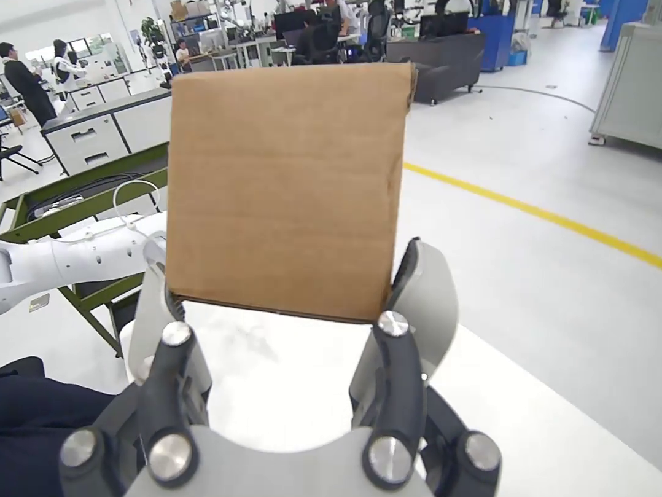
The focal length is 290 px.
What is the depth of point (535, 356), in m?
1.008
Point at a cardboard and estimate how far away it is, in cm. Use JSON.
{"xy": [285, 183], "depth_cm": 9.1}
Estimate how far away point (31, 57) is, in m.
4.606
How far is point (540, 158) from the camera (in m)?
1.931
